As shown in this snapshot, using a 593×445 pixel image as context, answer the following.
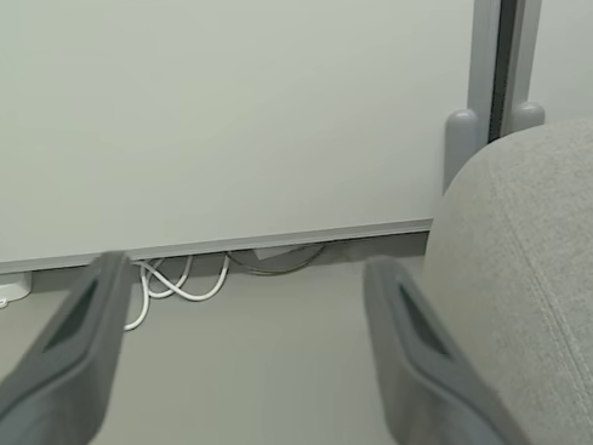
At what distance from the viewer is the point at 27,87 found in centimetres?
71.4

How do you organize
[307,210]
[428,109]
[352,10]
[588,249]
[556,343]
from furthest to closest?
[307,210] > [428,109] > [352,10] > [588,249] > [556,343]

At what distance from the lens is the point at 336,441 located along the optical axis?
655 millimetres

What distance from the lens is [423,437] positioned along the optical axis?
80mm

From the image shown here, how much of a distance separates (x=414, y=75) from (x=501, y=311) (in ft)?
1.43

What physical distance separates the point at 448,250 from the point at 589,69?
404 mm

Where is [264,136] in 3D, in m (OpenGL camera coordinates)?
(-0.042, 0.111, -0.768)

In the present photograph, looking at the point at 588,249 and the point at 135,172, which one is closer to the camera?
the point at 588,249

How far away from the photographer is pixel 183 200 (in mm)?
817

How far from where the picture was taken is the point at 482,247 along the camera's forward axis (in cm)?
41.3

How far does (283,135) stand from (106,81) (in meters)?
0.23

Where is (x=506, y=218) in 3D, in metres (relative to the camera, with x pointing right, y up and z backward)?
(0.139, 0.002, -0.408)

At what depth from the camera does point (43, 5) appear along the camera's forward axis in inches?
26.03

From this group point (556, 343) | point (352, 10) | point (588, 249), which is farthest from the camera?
point (352, 10)

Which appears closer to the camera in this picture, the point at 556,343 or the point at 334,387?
the point at 556,343

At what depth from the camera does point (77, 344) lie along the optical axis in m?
0.08

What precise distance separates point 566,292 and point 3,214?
2.450ft

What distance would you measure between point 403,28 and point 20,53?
0.45 m

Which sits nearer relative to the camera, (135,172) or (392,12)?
(392,12)

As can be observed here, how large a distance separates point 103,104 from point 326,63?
0.28 metres

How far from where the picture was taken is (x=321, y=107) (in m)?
0.75

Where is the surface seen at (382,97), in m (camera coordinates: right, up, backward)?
(0.104, 0.154, -0.746)

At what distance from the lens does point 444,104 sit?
75.6 centimetres
